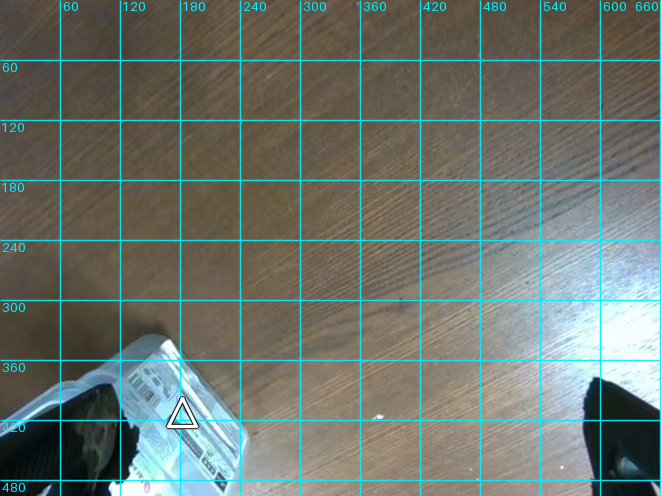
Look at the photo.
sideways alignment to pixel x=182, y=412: left by 3.7 inches
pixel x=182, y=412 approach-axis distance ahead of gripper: 5.2 inches
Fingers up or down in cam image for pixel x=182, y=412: down
